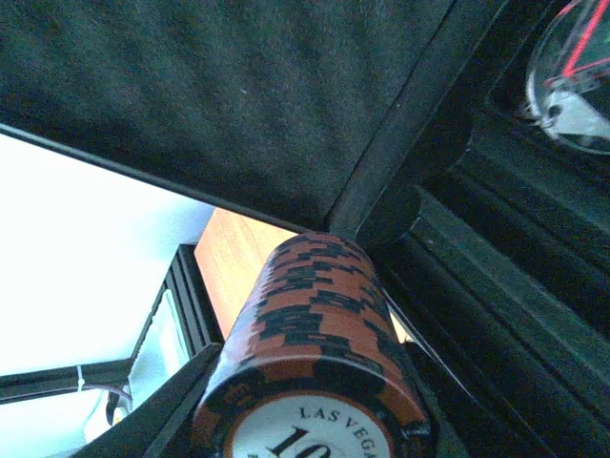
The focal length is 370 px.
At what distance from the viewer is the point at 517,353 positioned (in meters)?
0.156

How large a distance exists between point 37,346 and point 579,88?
25.99 inches

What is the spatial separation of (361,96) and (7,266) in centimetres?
44.4

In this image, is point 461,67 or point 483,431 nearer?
point 483,431

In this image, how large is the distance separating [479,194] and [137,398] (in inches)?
23.29

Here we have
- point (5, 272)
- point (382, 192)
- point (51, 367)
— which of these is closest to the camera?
point (382, 192)

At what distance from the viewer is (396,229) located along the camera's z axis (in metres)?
0.204

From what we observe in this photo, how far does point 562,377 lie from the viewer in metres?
0.143

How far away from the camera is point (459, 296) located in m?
0.178

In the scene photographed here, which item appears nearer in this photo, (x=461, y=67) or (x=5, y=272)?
(x=461, y=67)

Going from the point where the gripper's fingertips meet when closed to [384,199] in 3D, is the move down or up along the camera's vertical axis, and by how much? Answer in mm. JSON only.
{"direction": "up", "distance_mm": 48}

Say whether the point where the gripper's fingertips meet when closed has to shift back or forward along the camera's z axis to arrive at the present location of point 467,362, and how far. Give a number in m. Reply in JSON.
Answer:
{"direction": "forward", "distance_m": 0.072}

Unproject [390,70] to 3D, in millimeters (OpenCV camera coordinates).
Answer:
(40, -75, 177)

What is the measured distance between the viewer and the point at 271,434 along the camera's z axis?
54mm

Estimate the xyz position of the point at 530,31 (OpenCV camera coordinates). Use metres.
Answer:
(0.093, -0.082, 0.153)

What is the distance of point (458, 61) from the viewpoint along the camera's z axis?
0.528 ft

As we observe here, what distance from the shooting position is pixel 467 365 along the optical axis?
16.5cm

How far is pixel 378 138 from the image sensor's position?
189mm

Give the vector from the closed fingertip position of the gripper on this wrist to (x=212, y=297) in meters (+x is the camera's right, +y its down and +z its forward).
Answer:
(-0.100, 0.039, 0.298)

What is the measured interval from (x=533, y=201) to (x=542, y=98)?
1.68 inches

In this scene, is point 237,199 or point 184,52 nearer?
point 184,52

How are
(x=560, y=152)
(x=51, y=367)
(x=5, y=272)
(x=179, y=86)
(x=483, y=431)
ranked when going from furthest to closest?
1. (x=51, y=367)
2. (x=5, y=272)
3. (x=179, y=86)
4. (x=560, y=152)
5. (x=483, y=431)

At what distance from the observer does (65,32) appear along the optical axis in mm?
147

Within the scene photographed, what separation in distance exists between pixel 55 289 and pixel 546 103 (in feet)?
1.756

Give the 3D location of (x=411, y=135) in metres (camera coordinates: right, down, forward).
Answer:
(0.050, -0.043, 0.175)

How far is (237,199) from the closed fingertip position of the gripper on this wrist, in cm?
11.2

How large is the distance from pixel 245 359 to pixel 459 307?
14.6 centimetres
